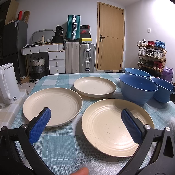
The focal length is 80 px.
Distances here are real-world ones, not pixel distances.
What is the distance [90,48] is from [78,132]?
6.624ft

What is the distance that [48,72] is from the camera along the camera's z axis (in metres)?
2.063

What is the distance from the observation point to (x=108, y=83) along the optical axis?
0.495m

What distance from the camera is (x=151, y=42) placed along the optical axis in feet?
4.606

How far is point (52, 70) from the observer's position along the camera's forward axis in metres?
1.960

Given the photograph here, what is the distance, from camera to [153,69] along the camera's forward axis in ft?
4.709

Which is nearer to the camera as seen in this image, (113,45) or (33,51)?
(33,51)

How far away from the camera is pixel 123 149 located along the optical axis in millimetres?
144

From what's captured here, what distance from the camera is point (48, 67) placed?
6.497 ft

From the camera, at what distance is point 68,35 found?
1.747 m

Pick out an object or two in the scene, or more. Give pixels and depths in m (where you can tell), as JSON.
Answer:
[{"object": "kettle", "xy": [7, 83]}, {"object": "desk", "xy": [60, 146], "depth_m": 0.164}]

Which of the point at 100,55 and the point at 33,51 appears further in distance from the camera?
the point at 100,55

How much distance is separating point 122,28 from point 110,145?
3450mm

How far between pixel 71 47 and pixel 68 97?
179.2cm

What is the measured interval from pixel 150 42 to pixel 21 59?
334.1 cm

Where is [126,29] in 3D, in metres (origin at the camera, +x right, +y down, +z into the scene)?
(1.537, -2.205, 2.373)

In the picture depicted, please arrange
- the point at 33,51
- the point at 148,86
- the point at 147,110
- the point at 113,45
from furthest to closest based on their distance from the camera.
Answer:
the point at 113,45 > the point at 33,51 > the point at 148,86 > the point at 147,110

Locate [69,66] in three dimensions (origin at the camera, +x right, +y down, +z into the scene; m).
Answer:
(-0.446, -0.520, 2.019)
